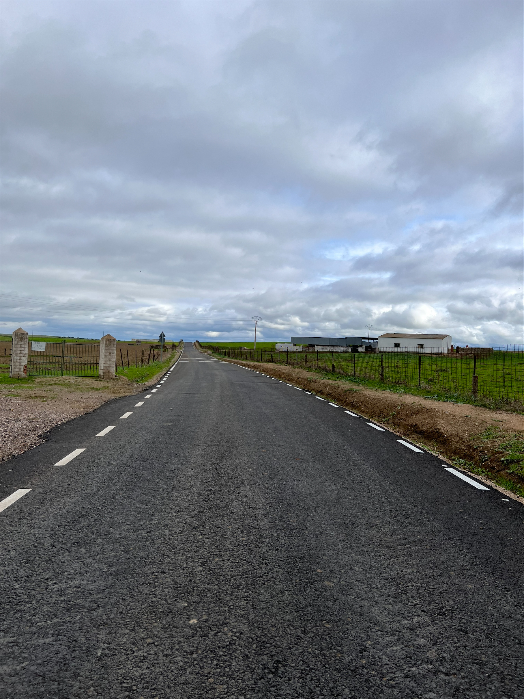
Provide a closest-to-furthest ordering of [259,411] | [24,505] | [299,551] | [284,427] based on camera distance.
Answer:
[299,551] < [24,505] < [284,427] < [259,411]

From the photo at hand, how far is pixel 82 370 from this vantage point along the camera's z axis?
3142cm

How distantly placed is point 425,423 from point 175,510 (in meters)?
7.50

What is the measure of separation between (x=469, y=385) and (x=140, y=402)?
50.5 feet

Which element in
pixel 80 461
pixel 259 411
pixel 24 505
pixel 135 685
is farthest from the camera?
pixel 259 411

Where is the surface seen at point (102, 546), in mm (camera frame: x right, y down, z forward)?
(-1354, 1669, 3732)

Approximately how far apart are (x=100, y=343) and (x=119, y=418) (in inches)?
520

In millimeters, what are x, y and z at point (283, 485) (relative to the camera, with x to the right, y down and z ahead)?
(270, 1730, 5621)

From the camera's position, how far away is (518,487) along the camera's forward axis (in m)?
6.26

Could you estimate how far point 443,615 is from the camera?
9.68ft

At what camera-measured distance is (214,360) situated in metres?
62.7

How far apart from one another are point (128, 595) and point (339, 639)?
4.68ft

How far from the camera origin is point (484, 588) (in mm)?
3338

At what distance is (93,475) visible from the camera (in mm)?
5793

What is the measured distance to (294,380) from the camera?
25.8 m

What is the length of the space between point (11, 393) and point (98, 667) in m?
15.6

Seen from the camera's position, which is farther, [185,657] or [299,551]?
[299,551]

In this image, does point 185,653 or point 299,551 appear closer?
point 185,653

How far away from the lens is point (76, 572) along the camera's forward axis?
3.30 metres

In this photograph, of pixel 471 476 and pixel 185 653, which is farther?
pixel 471 476

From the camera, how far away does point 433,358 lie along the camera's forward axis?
163 ft

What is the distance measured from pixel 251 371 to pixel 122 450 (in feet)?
92.8

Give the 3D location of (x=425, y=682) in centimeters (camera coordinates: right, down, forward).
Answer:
(87, 178, 236)
